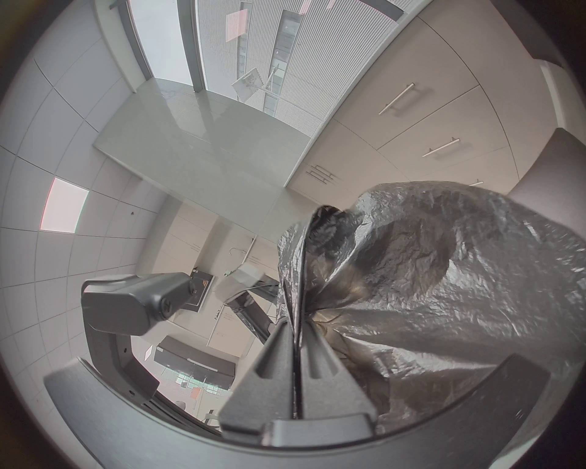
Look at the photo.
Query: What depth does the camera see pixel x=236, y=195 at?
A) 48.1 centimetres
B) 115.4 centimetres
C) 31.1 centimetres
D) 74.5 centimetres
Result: B
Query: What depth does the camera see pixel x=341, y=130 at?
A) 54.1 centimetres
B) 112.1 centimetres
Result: A
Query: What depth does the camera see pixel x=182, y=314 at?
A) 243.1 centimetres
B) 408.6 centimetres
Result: A
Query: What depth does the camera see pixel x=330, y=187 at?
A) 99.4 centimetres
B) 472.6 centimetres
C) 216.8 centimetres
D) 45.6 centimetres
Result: A
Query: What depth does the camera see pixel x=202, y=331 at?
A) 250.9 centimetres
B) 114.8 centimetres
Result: A
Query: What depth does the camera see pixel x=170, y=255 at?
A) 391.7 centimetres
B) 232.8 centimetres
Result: B
